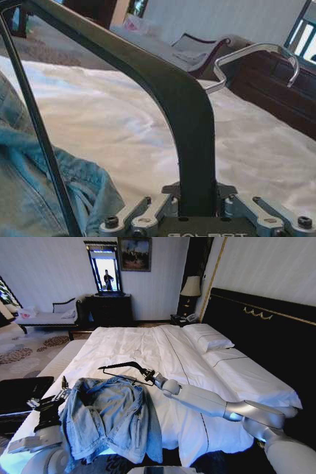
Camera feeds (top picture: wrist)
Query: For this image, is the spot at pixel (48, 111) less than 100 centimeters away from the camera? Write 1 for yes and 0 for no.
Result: 1
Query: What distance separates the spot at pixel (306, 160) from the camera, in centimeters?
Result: around 108.6 centimeters
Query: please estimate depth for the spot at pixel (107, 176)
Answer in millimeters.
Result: around 465 millimeters
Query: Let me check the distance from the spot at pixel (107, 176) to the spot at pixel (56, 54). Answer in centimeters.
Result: around 310.6 centimeters
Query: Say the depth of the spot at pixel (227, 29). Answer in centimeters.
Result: around 373.8 centimeters
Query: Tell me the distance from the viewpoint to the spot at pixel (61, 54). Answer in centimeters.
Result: around 331.5 centimeters
